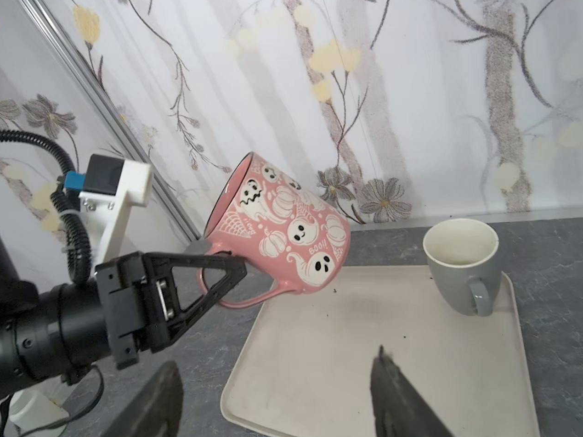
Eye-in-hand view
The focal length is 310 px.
Is nudging the grey handle to the left in the camera frame the way to close the gap between it and the gripper?
Answer:
yes
For an arm entering from the left edge of the camera's view, which of the pink mug or the grey handle is first in line?
Answer:
the pink mug
